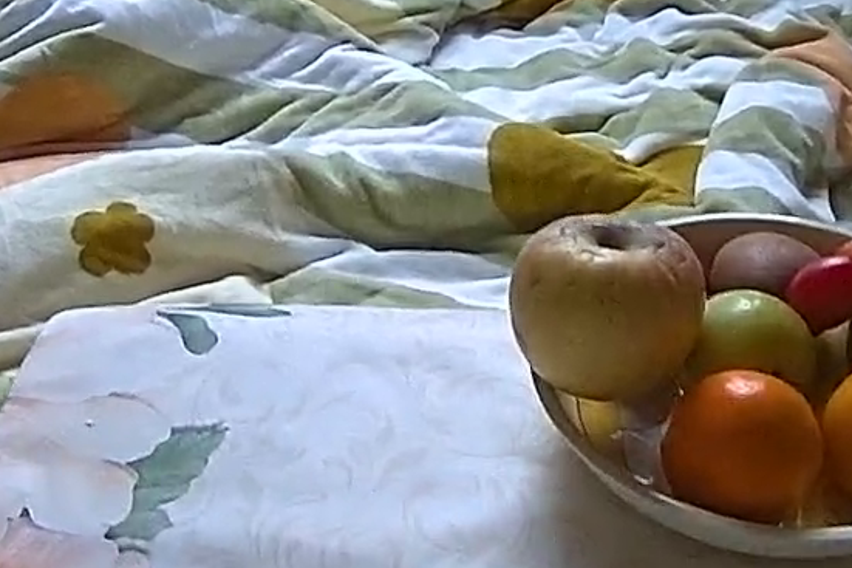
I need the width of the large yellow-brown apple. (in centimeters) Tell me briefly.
I'd estimate 6.7cm.
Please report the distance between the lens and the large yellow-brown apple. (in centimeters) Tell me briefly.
Roughly 39.1cm.
